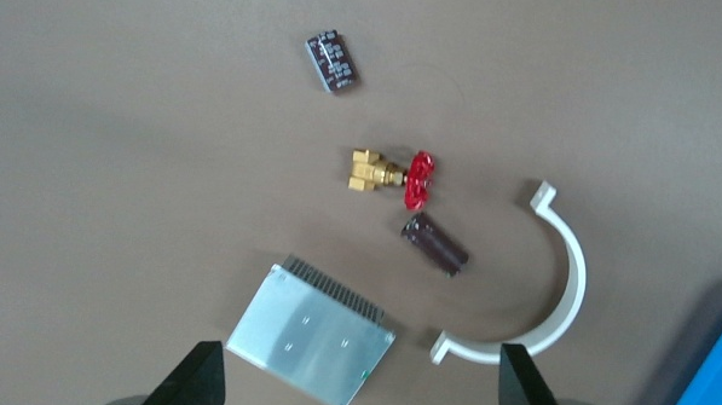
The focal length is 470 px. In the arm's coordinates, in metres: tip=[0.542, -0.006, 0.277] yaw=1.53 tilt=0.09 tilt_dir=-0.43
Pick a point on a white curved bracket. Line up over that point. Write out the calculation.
White curved bracket: pixel (576, 281)
Spot straight below the gripper: (390, 205)
Offset right in the picture ≈ 0.171 m
Offset up in the picture ≈ -0.068 m
Picture right, in the arm's axes = (cos(yaw), sin(yaw)) = (cos(1.53), sin(1.53)) = (0.041, 0.999)
Picture up, in the arm's axes = (-sin(yaw), cos(yaw)) = (-0.999, 0.041)
Move = offset right × picture right + offset up × picture up = 0.171 × (0.041, 0.999) + (-0.068) × (-0.999, 0.041) = (0.075, 0.168) m
Target = tip + move = (0.542, -0.006) + (0.075, 0.168) = (0.617, 0.162) m
Distance to move = √(0.075² + 0.168²) = 0.184 m
Already lined up (within 0.02 m)? 0.184 ≥ 0.02, so no
